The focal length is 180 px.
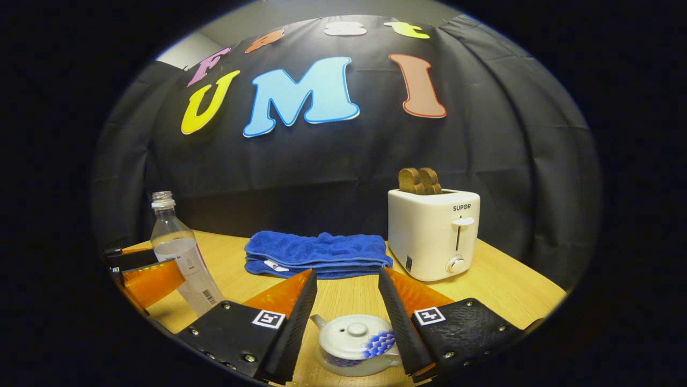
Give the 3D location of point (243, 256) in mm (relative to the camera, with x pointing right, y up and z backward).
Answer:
(-247, -164, -351)

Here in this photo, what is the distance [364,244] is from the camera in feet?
1.224

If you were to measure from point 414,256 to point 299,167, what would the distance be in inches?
13.66

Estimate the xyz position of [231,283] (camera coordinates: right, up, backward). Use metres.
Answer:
(-0.207, -0.179, -0.230)

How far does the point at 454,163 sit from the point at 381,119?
258 mm

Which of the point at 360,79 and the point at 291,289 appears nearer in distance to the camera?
the point at 291,289

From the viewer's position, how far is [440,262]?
21.5 cm

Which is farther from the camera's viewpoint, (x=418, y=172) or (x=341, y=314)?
(x=418, y=172)

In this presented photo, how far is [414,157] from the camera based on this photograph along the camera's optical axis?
0.426 meters

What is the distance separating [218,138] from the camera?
1.374 ft

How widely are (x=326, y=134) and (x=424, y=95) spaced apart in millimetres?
345

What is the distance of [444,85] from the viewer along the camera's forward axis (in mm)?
394

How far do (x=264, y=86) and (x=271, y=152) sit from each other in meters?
0.276

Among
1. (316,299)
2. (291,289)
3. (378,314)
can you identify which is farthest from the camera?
(316,299)

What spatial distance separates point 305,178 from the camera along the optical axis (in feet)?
1.402

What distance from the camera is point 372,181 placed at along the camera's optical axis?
430 millimetres

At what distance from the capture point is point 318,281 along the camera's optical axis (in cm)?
27.0

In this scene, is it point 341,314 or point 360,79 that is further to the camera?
point 360,79

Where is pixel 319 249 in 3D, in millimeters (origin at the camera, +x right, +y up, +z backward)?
(-51, -124, -350)

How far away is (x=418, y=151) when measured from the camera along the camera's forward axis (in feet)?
1.389

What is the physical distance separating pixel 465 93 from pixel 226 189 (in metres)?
0.883

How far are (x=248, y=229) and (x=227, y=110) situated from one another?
0.457 m

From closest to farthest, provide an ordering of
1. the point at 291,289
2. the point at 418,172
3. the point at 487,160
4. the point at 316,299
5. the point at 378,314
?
the point at 291,289
the point at 378,314
the point at 316,299
the point at 418,172
the point at 487,160
